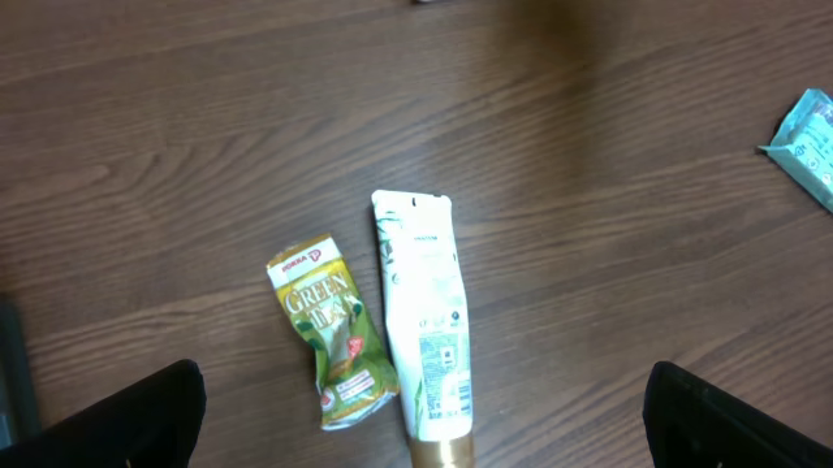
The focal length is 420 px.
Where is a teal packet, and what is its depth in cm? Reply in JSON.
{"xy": [799, 150], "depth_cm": 40.0}
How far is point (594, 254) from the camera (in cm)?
37.8
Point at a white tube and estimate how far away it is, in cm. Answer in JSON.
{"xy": [426, 312], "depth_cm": 31.7}
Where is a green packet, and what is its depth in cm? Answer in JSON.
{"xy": [316, 290], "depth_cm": 30.0}
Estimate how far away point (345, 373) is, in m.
0.283
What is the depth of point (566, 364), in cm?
36.1
